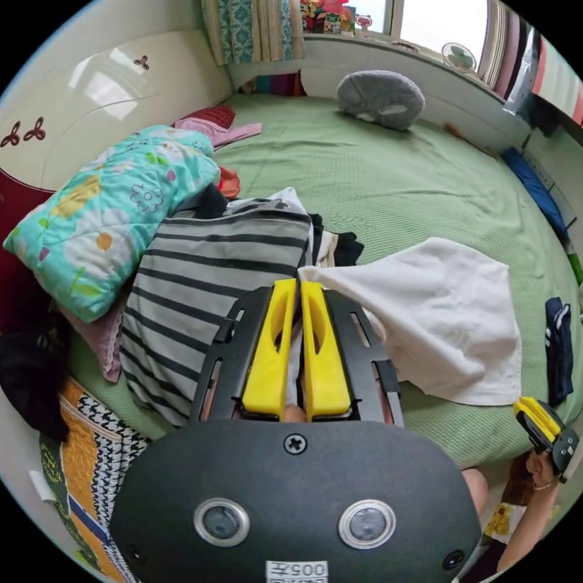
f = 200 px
camera depth of the spot at pixel 433,436 = 0.252 m
straight-line distance the spot at pixel 389,248 to the spot at pixel 238,149 = 0.636 m
distance from camera to the spot at pixel 155,195 = 0.313 m
camera range to the spot at pixel 389,248 = 0.401 m
far object the spot at pixel 238,149 vs the spot at pixel 181,324 = the spot at pixel 238,149
the spot at pixel 221,203 distance to camera = 0.317 m
distance from camera to the spot at pixel 222,146 = 0.636 m
d(the spot at pixel 155,195, the spot at pixel 221,203) = 0.152 m
